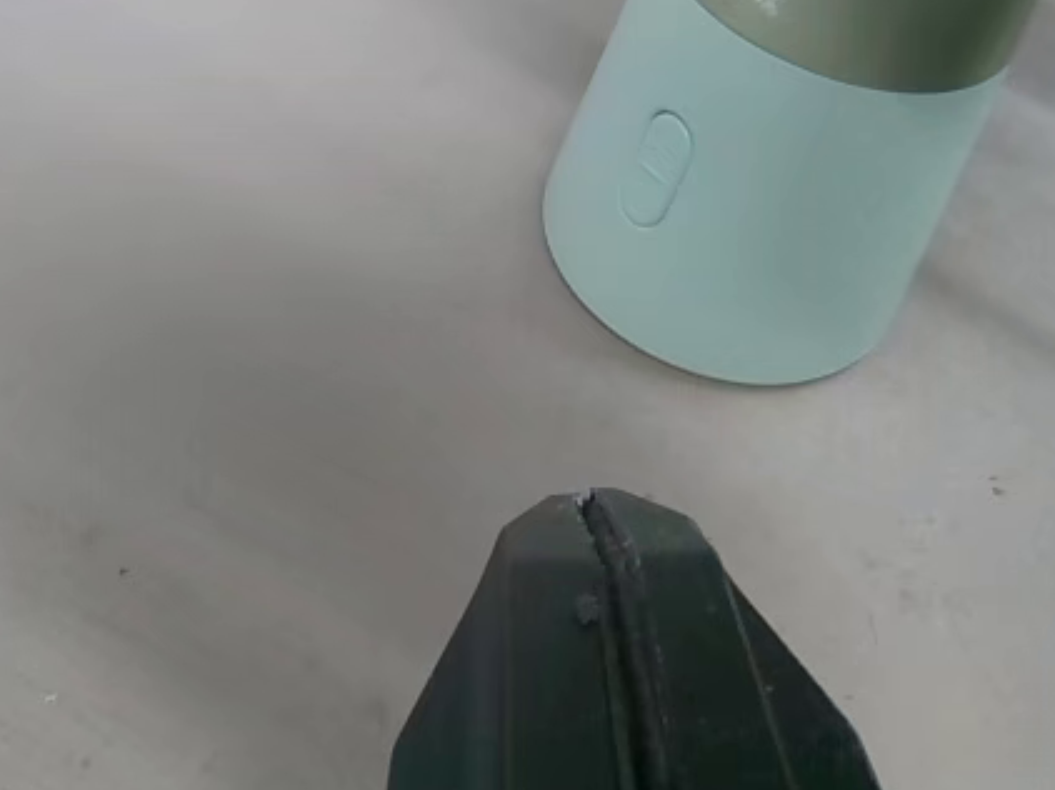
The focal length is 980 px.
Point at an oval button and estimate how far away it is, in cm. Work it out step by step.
Location: (658, 163)
Endpoints: (635, 224), (676, 117)
Apparent span = sqrt((676 - 635)**2 + (224 - 117)**2) = 115 px
Actual span ~ 2.0 cm
Distance from the camera = focal length * actual span / apparent span = 980 * 2.0 / 115 = 17.0 cm
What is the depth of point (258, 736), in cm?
13.3
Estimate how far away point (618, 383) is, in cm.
18.2
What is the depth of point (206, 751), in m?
0.131
